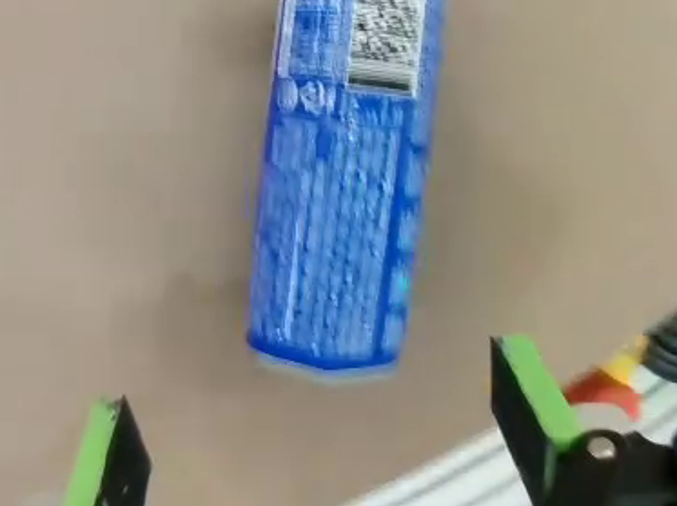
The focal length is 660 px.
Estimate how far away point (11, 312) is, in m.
0.23
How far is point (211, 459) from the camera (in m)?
0.24
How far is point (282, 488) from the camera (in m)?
0.25
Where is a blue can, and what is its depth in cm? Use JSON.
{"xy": [347, 153], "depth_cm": 18.6}
